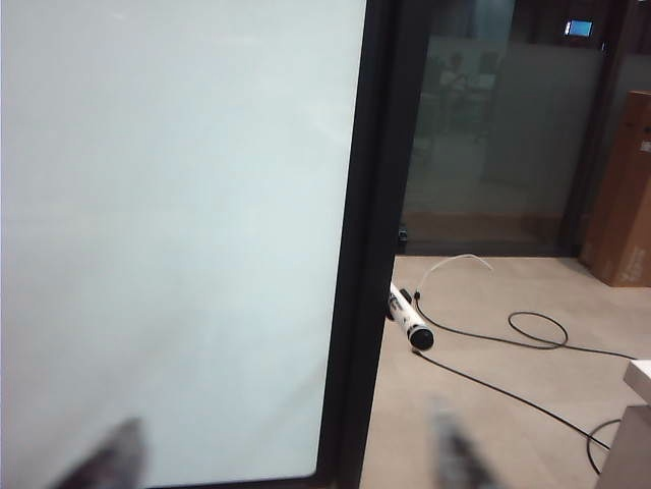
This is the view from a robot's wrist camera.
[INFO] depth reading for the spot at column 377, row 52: 0.27 m
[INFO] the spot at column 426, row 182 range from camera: 2.54 m
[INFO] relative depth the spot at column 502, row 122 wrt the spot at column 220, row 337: 2.18 m
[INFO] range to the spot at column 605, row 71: 2.49 m
